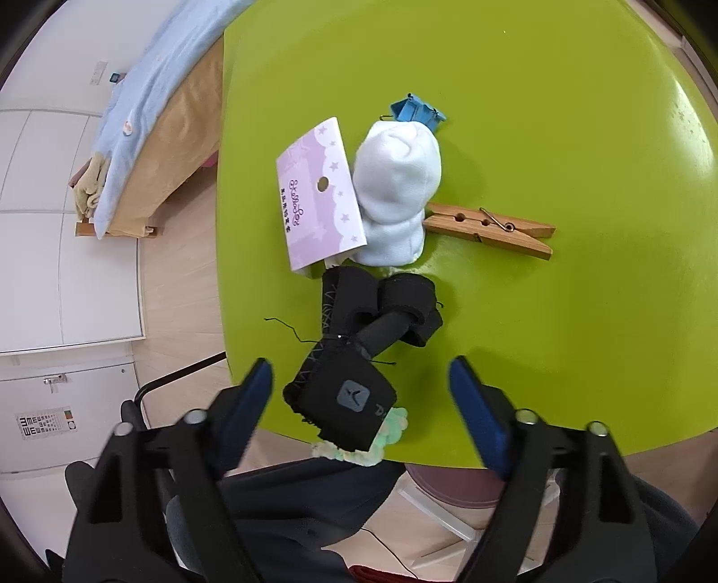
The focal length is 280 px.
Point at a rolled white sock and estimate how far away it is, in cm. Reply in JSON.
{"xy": [395, 188], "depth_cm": 9.6}
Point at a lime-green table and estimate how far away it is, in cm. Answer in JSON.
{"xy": [561, 111], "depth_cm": 8.8}
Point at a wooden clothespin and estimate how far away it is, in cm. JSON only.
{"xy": [489, 228], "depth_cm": 10.5}
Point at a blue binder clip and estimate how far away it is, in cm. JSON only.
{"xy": [418, 111], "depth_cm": 10.9}
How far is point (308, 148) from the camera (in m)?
0.115
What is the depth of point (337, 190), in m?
0.108
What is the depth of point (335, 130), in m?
0.107
